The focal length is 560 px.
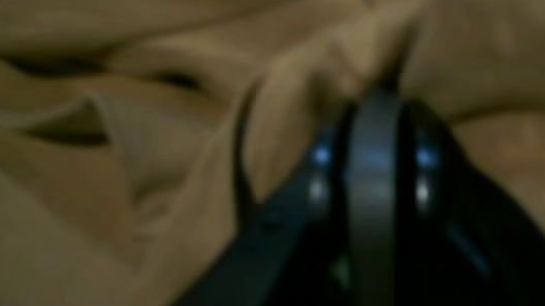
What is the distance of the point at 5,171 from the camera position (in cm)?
16.7

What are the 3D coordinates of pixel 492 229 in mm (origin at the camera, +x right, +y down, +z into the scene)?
(31, 11, 76)

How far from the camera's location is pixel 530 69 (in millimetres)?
97

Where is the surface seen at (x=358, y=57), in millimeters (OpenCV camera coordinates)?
(18, -19, 114)

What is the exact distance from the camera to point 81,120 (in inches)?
6.08

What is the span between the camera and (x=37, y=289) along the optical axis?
0.157 meters

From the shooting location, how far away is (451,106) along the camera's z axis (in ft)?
0.344

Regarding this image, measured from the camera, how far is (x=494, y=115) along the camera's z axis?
4.08 inches

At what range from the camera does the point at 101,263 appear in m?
0.151

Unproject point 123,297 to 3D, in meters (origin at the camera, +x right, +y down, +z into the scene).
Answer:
(-0.035, 0.036, 0.146)

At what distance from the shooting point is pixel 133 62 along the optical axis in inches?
5.87

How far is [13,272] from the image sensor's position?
161mm
